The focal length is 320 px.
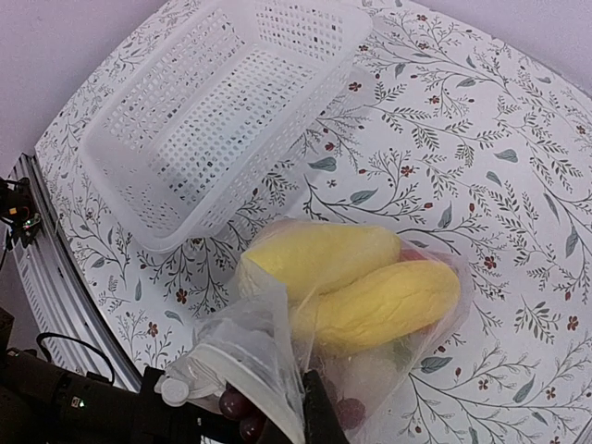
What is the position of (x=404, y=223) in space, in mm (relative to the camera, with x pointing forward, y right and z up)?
(323, 114, -4)

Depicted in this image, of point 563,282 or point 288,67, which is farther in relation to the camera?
point 288,67

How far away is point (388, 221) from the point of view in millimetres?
327

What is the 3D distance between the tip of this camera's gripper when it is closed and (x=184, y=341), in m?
0.296

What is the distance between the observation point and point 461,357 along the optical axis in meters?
0.265

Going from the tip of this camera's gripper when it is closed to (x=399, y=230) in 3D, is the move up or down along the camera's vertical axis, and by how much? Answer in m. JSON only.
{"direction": "up", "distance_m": 0.041}

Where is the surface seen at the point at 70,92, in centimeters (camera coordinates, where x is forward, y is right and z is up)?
(62.9, -59.3, 33.4)

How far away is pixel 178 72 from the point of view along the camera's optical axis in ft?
1.348

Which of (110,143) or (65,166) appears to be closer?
(110,143)

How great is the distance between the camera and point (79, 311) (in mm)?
394

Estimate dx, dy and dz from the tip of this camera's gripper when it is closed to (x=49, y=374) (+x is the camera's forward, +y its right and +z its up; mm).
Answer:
(49, -162, -47)

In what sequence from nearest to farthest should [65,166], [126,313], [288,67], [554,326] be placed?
[554,326]
[126,313]
[288,67]
[65,166]

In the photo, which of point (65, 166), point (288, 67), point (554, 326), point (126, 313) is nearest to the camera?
point (554, 326)

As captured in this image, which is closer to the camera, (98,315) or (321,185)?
(321,185)

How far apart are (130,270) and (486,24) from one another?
657 mm

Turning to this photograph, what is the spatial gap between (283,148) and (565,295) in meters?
0.366

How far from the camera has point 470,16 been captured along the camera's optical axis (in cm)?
38.5

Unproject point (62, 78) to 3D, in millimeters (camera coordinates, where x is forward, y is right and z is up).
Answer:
(589, -597, 360)

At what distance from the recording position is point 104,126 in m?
0.366

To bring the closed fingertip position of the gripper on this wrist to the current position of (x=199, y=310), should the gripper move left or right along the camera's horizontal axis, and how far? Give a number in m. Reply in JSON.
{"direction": "left", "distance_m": 0.117}

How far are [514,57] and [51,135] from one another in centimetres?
94.2

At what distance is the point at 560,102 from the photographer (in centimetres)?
31.4

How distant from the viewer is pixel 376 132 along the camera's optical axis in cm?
36.5

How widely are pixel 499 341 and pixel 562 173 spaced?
21.9cm

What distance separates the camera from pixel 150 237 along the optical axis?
0.274m

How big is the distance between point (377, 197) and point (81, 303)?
453mm

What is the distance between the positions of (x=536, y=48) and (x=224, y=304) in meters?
0.580
